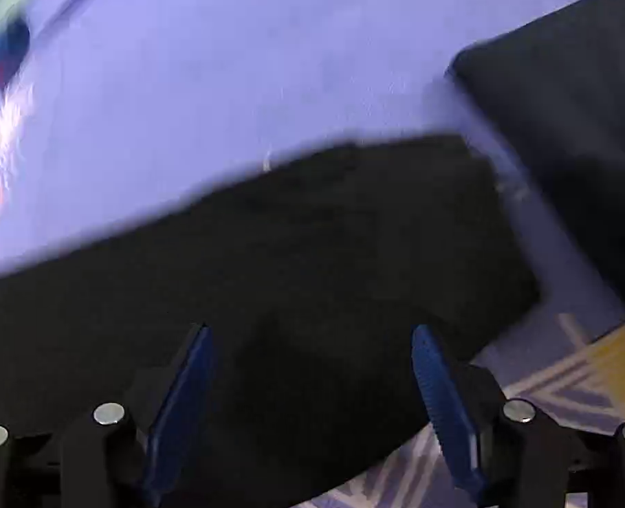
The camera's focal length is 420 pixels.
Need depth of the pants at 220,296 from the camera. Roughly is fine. about 191 millimetres
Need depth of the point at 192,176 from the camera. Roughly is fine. about 238 millimetres
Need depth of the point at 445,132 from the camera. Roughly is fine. about 191 millimetres
